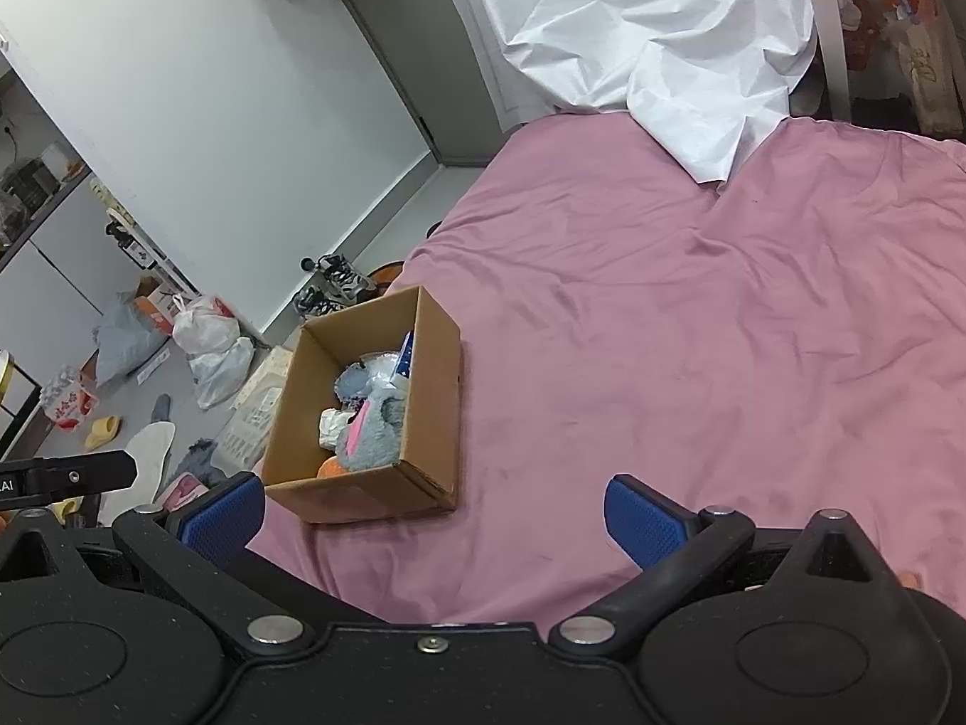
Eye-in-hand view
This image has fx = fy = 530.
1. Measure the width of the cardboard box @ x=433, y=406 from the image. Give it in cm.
about 18.0 centimeters
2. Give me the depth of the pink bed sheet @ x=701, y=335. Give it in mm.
about 419 millimeters
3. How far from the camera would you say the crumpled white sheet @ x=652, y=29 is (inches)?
about 27.7 inches
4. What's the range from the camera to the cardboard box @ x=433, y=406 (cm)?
about 45.3 centimeters
